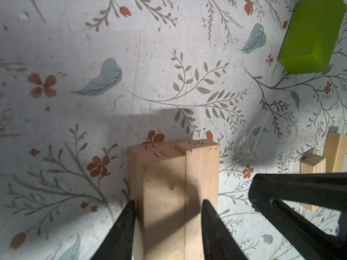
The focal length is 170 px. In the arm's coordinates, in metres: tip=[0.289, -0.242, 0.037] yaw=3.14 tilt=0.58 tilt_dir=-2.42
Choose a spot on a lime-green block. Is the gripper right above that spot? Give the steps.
Lime-green block: pixel (311, 33)
Where the gripper would land: (166, 211)
Error right in the picture ≈ 0.139 m
Error up in the picture ≈ 0.112 m
Picture right, in the arm's axes = (cos(yaw), sin(yaw)) = (cos(3.14), sin(3.14)) = (-1.000, 0.002)
Picture up, in the arm's axes = (-sin(yaw), cos(yaw)) = (-0.002, -1.000)
Move = error right × picture right + error up × picture up = 0.139 × (-1.000, 0.002) + 0.112 × (-0.002, -1.000) = (-0.139, -0.112) m
New position = tip + move = (0.289, -0.242) + (-0.139, -0.112) = (0.150, -0.354) m
Length of the move = √((-0.139)² + (-0.112)²) = 0.179 m
Lined up (within 0.02 m)? 0.179 ≥ 0.02, so no
